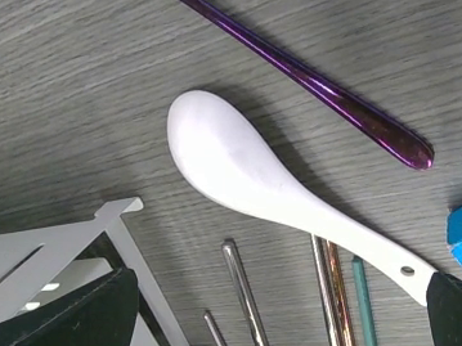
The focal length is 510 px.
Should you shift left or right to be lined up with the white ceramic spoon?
left

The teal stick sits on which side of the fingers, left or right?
right

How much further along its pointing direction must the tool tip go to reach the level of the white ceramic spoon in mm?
about 61 mm

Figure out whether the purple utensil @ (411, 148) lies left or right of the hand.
right

